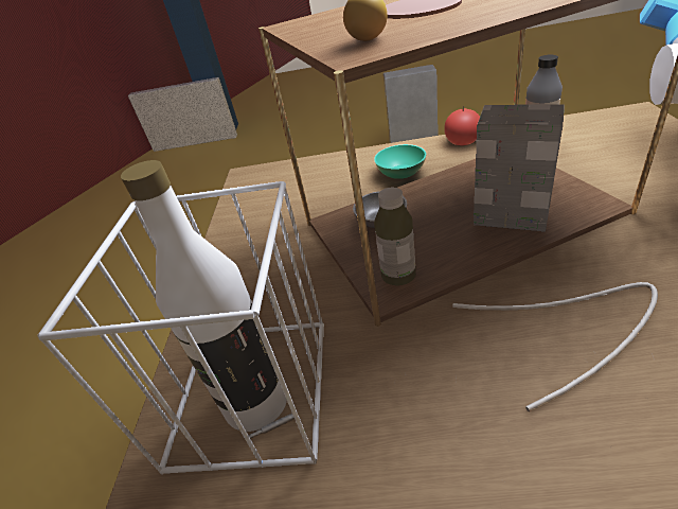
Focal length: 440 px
(1) Measure the ball at pixel (x=364, y=18) to the spot at pixel (x=289, y=38), straight line. [inches] Roughly is fine. Spell it out.
Solution: Five inches.
(2) Could you figure out which of the bottle at pixel (x=394, y=239) and the ball at pixel (x=364, y=18) is farther away?
Solution: The bottle.
(3) In this picture, how far from the camera is the box at pixel (x=516, y=164)? [inches] Roughly is fine. Spell it out.
Solution: Twenty-three inches.
(4) Next: the spot at pixel (x=502, y=403) or the spot at pixel (x=477, y=239), which is closer to the camera?
Solution: The spot at pixel (x=502, y=403).
(5) Which is farther away in this picture, the spot at pixel (x=399, y=203) or the spot at pixel (x=406, y=94)?
Solution: The spot at pixel (x=406, y=94).
(6) How far off is the spot at pixel (x=397, y=152) from the bottle at pixel (x=394, y=239)? [inches] Roughly is fine. Spell it out.
Solution: Fifteen inches.
(7) The spot at pixel (x=433, y=479) is how far from the camera? [inches] Roughly is fine. Spell it out.
Solution: Sixteen inches.
(8) The spot at pixel (x=397, y=152) vs the spot at pixel (x=289, y=38), which is nearer the lens?
Solution: The spot at pixel (x=289, y=38).
